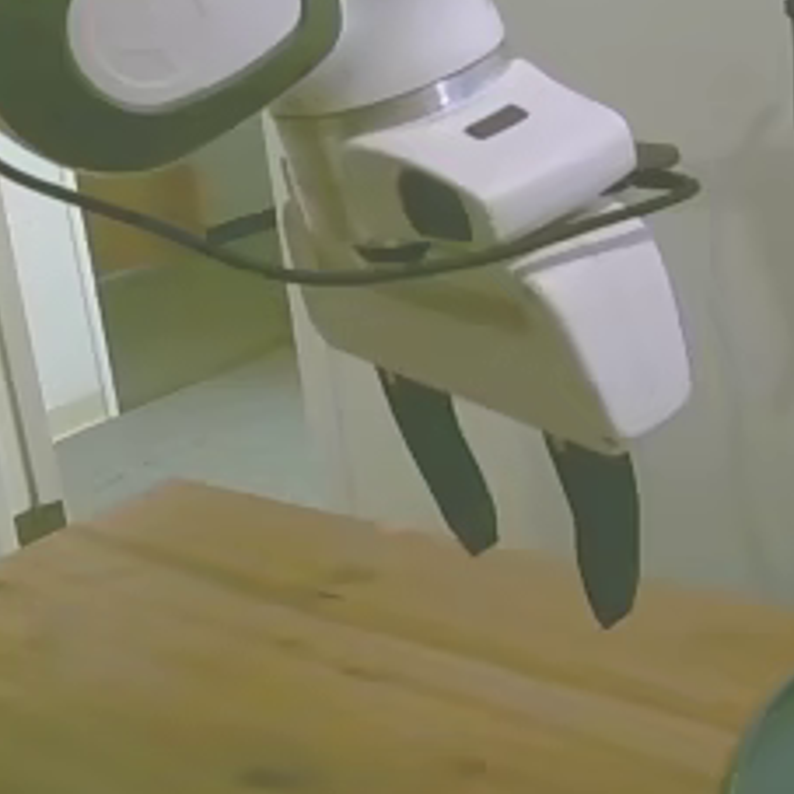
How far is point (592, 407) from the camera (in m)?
0.45
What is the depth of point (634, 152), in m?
0.44
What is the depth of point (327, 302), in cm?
58.0
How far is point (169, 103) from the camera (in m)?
0.40
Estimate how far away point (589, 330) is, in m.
0.43
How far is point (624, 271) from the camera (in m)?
0.44
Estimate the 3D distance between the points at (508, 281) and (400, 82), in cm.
7.5
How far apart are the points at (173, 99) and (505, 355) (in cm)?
15.1
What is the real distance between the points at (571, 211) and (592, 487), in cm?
11.2
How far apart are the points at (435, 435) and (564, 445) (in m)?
0.10
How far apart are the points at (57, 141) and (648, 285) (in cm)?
18.9
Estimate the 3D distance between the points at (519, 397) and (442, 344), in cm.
4.3
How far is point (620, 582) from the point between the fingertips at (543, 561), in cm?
4.9
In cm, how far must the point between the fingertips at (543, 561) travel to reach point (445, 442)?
6.4
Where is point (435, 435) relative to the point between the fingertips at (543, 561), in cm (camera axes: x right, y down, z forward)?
-4.5, -5.1, 0.9
